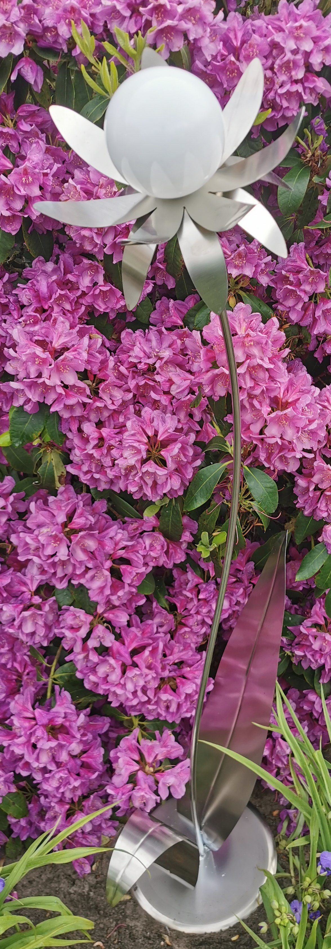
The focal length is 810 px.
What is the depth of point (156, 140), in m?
0.768
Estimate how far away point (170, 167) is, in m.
0.783
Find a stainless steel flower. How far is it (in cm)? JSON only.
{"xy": [185, 209], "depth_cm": 85.7}
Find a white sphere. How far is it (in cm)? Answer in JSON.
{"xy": [165, 131], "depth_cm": 76.7}
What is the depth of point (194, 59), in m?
1.242
